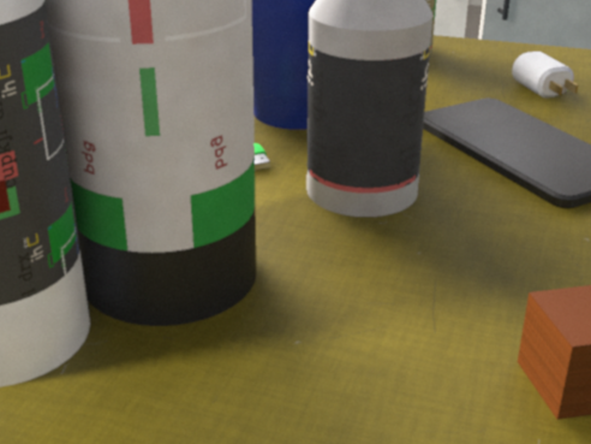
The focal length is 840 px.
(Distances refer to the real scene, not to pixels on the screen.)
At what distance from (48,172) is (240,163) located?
0.086 metres

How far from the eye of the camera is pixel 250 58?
359mm

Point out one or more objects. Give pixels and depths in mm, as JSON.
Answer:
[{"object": "bottle", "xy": [368, 76], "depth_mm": 433}, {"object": "phone", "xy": [533, 153], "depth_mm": 529}, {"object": "block", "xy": [586, 350], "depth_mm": 319}, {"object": "charger", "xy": [543, 75], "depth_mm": 621}]

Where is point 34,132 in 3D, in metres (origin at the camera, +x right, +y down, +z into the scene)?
(-0.098, -0.033, 0.311)

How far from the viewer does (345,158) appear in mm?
459

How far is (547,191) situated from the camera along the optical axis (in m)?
0.487

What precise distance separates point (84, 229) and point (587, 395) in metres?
0.222

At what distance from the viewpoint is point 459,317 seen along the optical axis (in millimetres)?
393

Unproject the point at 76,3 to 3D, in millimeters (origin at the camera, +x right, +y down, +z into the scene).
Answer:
(-83, -83, 315)

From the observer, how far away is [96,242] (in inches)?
14.63

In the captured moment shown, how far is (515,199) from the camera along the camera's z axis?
0.494 metres

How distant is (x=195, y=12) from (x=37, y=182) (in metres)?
0.089

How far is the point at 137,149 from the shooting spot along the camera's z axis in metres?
0.340

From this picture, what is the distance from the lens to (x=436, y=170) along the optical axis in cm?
52.6
